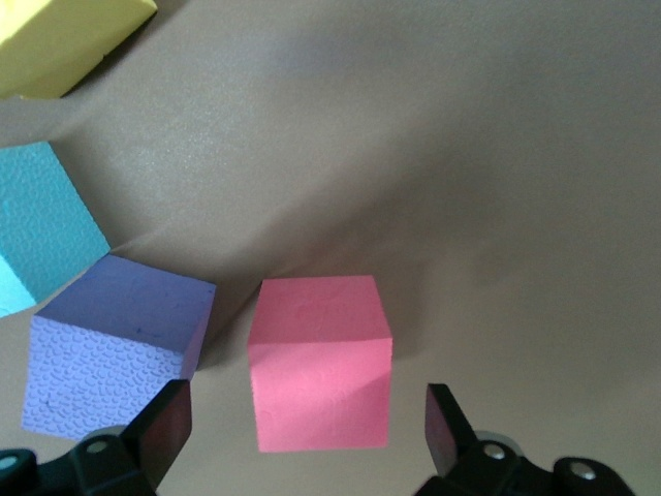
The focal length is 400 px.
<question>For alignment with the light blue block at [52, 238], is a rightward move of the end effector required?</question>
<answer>No</answer>
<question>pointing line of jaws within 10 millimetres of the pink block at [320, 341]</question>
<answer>No</answer>
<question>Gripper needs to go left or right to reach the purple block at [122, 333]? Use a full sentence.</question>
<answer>For alignment with the purple block at [122, 333], the direction of travel is left.</answer>
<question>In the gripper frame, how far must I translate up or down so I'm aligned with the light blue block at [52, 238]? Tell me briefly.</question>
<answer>Move 68 millimetres up.</answer>
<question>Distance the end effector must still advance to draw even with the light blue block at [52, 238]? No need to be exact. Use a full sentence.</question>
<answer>Moving straight along its axis, the tool tip reaches the level of the light blue block at [52, 238] after 1 centimetre.</answer>
